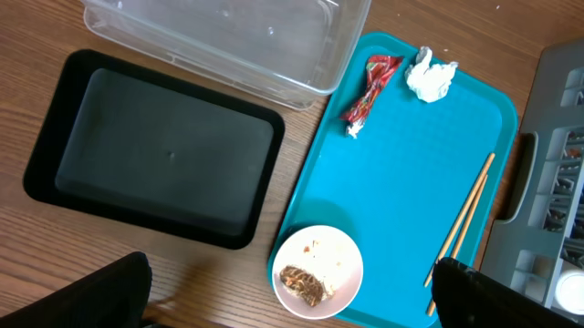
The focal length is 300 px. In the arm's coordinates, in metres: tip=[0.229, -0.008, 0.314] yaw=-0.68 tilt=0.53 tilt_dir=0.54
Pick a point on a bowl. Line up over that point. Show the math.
Bowl: at (319, 250)
Where the gripper would land: (245, 196)
Gap right in the picture ~ 0.102 m
Gap up in the picture ~ -0.073 m
Picture right, in the arm's axes = (cos(yaw), sin(yaw)) = (cos(-0.68), sin(-0.68)) = (0.778, -0.629)
Picture up, in the arm's axes = (-sin(yaw), cos(yaw)) = (0.629, 0.778)
Move = gap right * picture right + gap up * picture up = 0.102 * (0.778, -0.629) + (-0.073) * (0.629, 0.778) = (0.033, -0.121) m
Goal = tip + move = (0.229, -0.008) + (0.033, -0.121) = (0.262, -0.129) m
Length of the move = sqrt(0.033**2 + (-0.121)**2) = 0.125 m
Lined up before moving (within 0.02 m)? 0.125 >= 0.02, so no
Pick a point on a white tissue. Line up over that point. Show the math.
White tissue: at (429, 80)
Where the gripper would land: (245, 196)
Gap right in the picture ~ 0.259 m
Gap up in the picture ~ 0.170 m
Picture right, in the arm's axes = (cos(yaw), sin(yaw)) = (cos(-0.68), sin(-0.68)) = (0.778, -0.629)
Picture up, in the arm's axes = (-sin(yaw), cos(yaw)) = (0.629, 0.778)
Move = gap right * picture right + gap up * picture up = 0.259 * (0.778, -0.629) + 0.170 * (0.629, 0.778) = (0.308, -0.031) m
Goal = tip + move = (0.229, -0.008) + (0.308, -0.031) = (0.537, -0.039) m
Length of the move = sqrt(0.308**2 + (-0.031)**2) = 0.310 m
Lined up before moving (within 0.02 m)? 0.310 >= 0.02, so no
